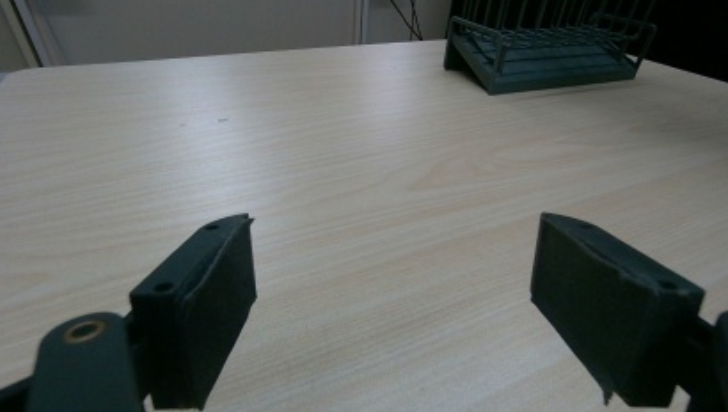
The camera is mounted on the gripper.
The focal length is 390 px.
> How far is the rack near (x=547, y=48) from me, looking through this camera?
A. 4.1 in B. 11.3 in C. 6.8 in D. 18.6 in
D.
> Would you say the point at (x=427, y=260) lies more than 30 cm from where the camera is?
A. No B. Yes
A.
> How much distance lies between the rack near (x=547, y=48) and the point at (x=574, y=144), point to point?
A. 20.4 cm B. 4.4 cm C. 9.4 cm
A.
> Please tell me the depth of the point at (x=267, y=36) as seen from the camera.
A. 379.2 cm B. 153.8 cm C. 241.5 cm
B.
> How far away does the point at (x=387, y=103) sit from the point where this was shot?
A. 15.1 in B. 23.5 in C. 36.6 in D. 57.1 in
A.
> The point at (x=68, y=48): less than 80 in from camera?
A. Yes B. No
A.
